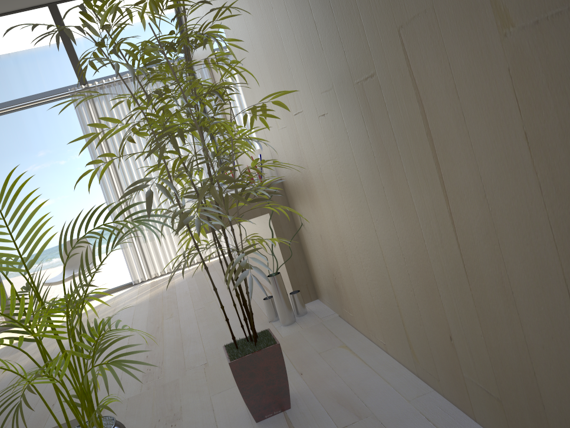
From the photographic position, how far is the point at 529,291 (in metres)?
1.15

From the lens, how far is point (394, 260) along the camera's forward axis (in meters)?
1.84

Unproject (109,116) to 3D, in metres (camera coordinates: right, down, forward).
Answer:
(-1.78, -0.99, 5.26)

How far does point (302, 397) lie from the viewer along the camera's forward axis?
210cm

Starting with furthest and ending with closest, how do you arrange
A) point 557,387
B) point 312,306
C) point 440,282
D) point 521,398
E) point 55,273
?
point 55,273 → point 312,306 → point 440,282 → point 521,398 → point 557,387

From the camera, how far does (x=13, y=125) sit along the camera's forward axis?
1429 centimetres

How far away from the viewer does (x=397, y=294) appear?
6.28ft

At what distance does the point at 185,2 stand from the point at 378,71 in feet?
11.8

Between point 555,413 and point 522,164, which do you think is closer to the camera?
point 522,164

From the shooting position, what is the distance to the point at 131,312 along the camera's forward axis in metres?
4.35

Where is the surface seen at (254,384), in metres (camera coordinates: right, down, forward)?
(-0.11, 0.63, 1.98)

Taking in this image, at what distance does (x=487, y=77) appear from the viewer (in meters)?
1.04

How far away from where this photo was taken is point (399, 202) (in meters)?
1.63

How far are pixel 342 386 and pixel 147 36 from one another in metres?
14.7

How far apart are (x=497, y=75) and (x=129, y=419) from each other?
213 cm

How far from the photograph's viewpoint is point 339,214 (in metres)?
2.26

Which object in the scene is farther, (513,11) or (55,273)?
(55,273)

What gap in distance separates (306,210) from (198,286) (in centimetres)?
207

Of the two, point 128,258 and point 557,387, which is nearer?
point 557,387

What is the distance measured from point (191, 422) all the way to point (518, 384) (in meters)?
1.35

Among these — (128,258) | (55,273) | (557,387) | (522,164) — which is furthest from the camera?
(55,273)

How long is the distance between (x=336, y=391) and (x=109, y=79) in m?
4.22

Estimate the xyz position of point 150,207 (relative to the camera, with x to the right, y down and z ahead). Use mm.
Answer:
(-410, -21, 1585)
